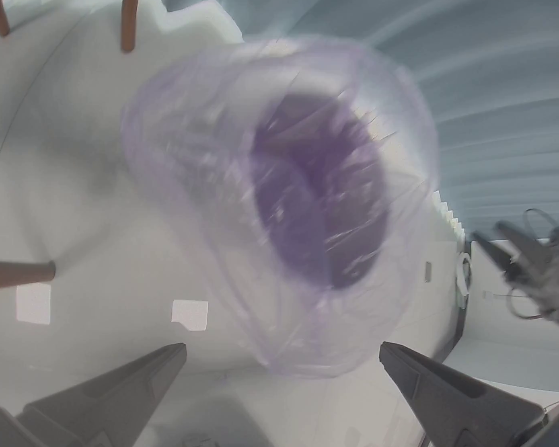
Q1. Give me the range from the camera to point column 460, row 337.
[a] 152.2 centimetres
[b] 265.4 centimetres
A1. [a]

Q2. Give me the range from the camera to point column 208, row 324.
[a] 13.7 centimetres
[b] 34.3 centimetres
[c] 21.6 centimetres
A2. [b]

Q3. Give me the range from the camera to point column 467, row 248.
[a] 30.8 centimetres
[b] 180.5 centimetres
[c] 100.1 centimetres
[d] 55.5 centimetres
A3. [b]

Q4. Give me the range from the camera to point column 113, row 237.
[a] 13.2 centimetres
[b] 27.3 centimetres
[c] 19.0 centimetres
A4. [b]

Q5. Give me the range from the camera to point column 459, row 253.
[a] 169.0 centimetres
[b] 105.6 centimetres
A5. [a]

Q6. Give me the range from the camera to point column 139, row 101.
[a] 30.6 centimetres
[b] 14.1 centimetres
[c] 144.8 centimetres
[d] 66.6 centimetres
A6. [a]

